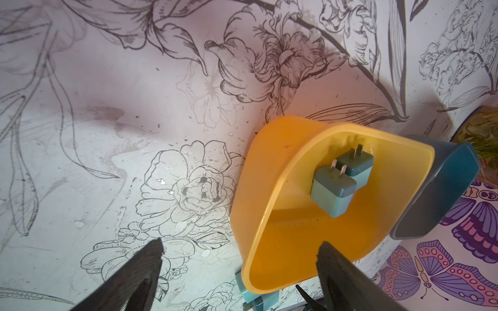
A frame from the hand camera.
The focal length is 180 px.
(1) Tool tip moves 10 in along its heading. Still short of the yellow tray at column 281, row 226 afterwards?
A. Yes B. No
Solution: B. No
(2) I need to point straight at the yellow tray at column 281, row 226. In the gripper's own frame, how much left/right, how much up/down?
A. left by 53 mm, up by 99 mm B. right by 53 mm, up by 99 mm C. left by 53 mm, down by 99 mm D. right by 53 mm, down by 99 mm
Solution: D. right by 53 mm, down by 99 mm
